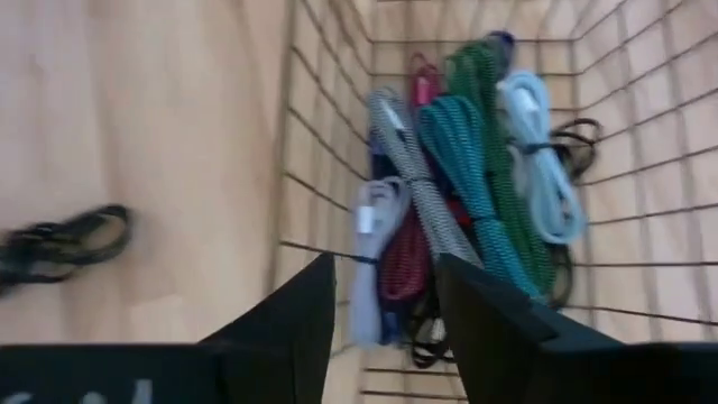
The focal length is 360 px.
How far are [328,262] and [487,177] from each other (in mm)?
165

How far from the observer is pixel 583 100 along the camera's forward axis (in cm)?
27.3

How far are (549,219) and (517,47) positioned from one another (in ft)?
0.472

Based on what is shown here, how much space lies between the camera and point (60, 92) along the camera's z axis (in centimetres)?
31.2

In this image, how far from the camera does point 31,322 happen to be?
0.909ft

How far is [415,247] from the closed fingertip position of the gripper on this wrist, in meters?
0.123

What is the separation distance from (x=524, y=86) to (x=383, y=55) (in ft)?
0.374

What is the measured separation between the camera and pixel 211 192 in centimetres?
28.4

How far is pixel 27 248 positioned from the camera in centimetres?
26.3

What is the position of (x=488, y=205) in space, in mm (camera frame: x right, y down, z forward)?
(81, 1, 221)

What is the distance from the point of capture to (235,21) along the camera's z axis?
31.0 cm

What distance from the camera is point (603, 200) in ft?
0.846

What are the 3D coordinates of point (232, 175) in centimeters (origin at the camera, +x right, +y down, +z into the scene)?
(-9.6, -2.3, 28.5)

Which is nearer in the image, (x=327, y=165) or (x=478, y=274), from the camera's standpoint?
(x=478, y=274)

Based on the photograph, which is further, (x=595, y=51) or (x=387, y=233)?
(x=595, y=51)

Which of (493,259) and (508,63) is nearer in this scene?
(493,259)

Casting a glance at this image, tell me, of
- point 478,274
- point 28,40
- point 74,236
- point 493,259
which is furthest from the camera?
point 28,40

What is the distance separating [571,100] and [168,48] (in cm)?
32.9

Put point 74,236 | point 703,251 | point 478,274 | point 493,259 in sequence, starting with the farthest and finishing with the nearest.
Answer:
point 74,236, point 703,251, point 493,259, point 478,274

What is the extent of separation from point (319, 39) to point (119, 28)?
180 mm

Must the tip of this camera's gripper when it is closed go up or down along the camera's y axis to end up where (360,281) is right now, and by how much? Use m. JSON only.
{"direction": "down", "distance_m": 0.028}

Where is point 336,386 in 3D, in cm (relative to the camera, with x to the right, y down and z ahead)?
(-1.3, 12.5, 25.0)

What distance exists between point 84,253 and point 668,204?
0.416 metres

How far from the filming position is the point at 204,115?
0.972ft

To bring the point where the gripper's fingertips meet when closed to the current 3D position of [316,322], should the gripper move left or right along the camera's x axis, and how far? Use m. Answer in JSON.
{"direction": "left", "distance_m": 0.018}

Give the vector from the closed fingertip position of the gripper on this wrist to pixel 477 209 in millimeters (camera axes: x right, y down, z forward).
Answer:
(63, -16, 113)

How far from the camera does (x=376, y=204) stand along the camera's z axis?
0.776ft
